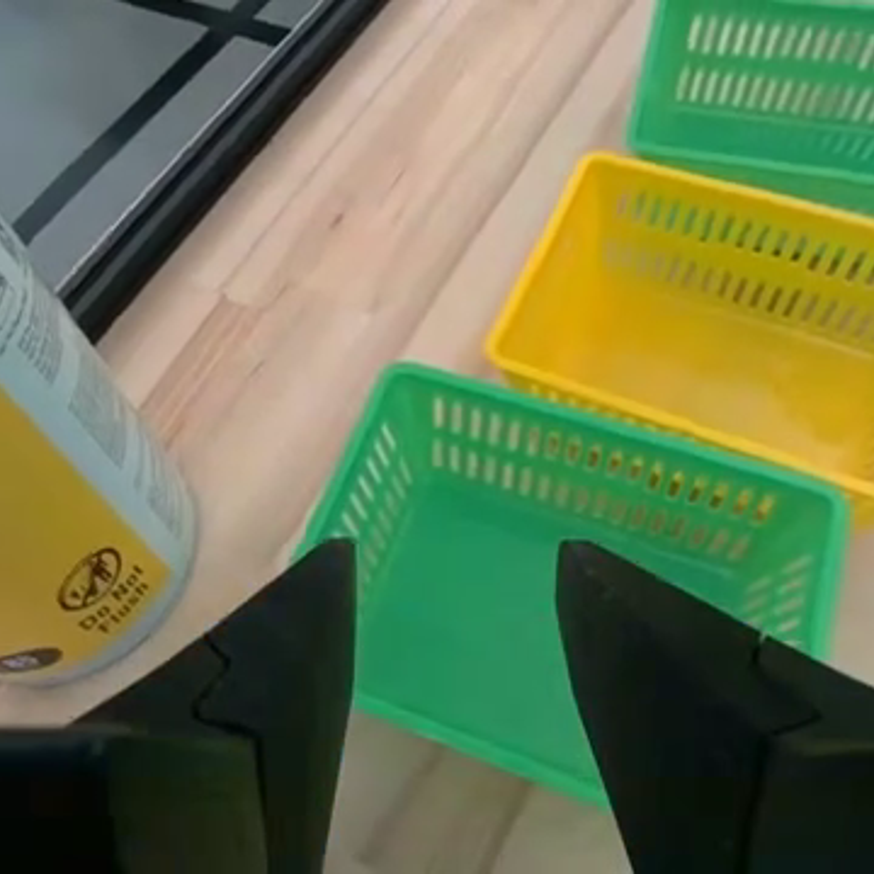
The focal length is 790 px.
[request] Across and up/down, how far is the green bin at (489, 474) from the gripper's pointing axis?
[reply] right 2.6 centimeters; down 5.6 centimeters
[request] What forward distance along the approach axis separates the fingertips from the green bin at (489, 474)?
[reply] approx. 17.7 centimeters
